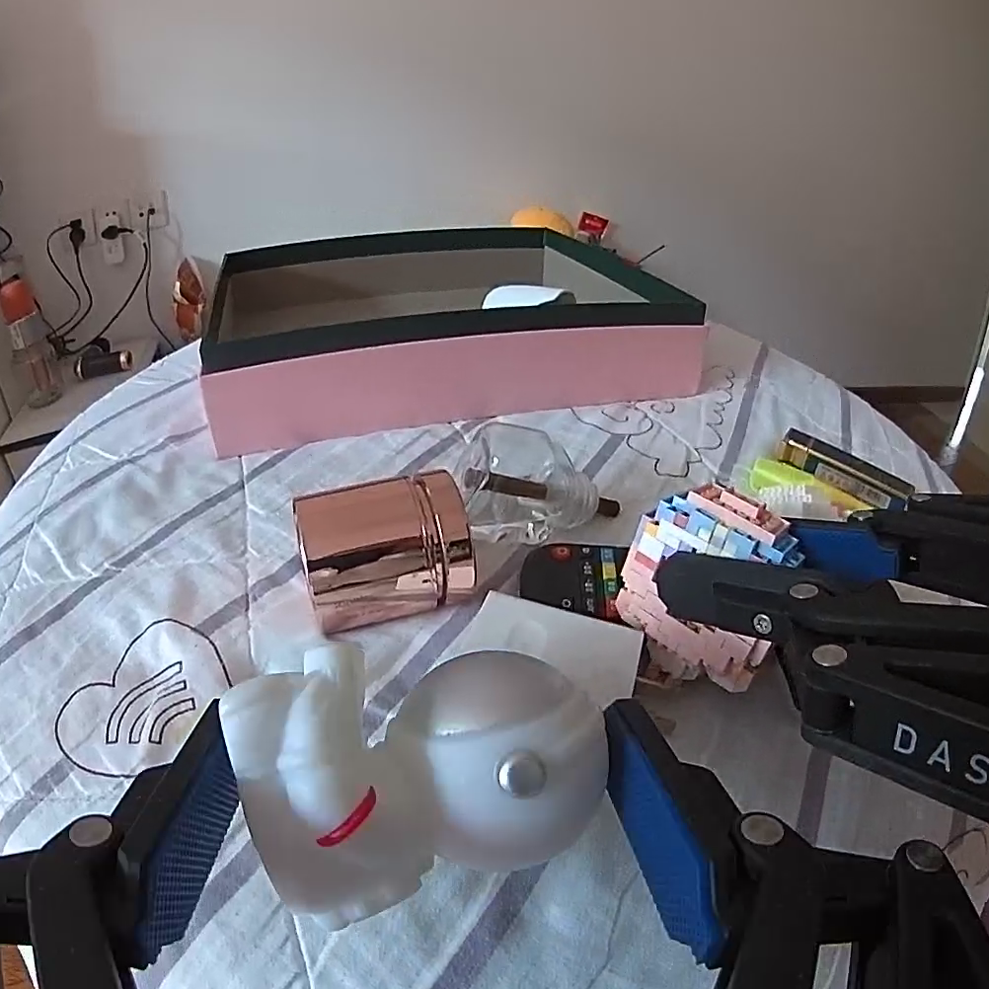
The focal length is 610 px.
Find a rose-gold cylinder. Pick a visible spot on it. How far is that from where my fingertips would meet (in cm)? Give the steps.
Where the fingertips would meet: pixel (419, 708), depth ≈ 13.1 cm
Rose-gold cylinder: pixel (387, 547), depth ≈ 18.3 cm
Ahead = object depth - fingertip depth = 18.3 - 13.1 = 5.2 cm
Right of the fingertips ≈ -1.0 cm
Down from the fingertips ≈ -3.6 cm
Distance = √(ahead² + right² + down²) = √(5.2² + (-1.0)² + (-3.6)²) = 6.4 cm
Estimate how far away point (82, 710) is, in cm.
17.2
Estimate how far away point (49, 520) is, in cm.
25.1
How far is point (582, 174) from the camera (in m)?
1.29
